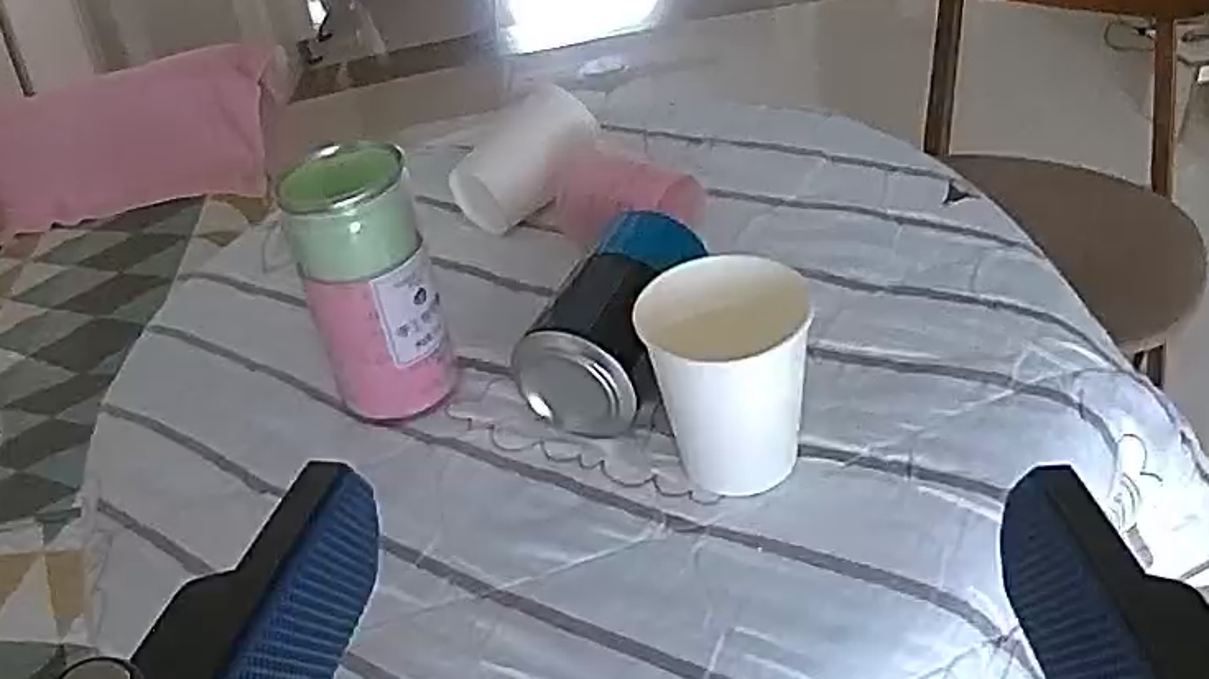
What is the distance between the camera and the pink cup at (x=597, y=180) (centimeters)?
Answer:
58.7
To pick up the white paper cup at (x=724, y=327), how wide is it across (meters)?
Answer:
0.060
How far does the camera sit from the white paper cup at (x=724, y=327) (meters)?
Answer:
0.398
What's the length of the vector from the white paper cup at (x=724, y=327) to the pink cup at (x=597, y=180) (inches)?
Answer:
8.3
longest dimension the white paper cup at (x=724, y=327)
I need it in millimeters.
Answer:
102
